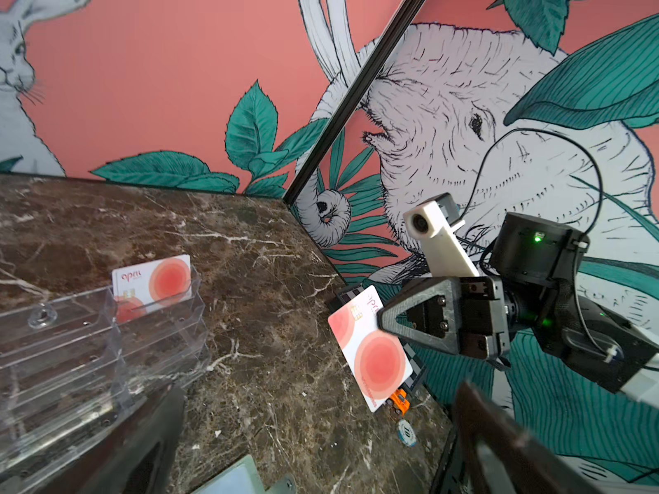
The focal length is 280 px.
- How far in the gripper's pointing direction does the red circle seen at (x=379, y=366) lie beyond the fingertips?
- around 10 cm
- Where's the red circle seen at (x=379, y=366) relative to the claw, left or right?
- right
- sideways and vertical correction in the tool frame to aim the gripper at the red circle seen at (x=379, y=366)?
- 6 cm right, 11 cm down
